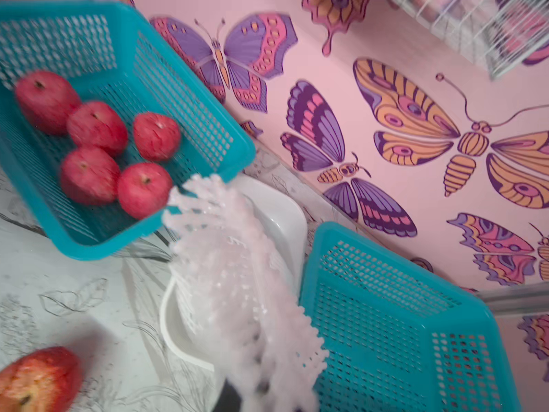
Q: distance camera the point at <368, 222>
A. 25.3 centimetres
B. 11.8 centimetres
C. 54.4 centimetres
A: C
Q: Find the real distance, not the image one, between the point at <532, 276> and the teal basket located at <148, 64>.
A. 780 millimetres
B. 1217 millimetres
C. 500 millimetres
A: A
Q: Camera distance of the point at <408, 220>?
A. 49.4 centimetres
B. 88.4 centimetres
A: A
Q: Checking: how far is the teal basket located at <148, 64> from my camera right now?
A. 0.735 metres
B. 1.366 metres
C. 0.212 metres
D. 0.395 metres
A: D
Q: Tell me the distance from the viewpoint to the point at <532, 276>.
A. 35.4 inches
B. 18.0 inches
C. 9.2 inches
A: B
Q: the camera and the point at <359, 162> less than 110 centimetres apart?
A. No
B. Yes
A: B
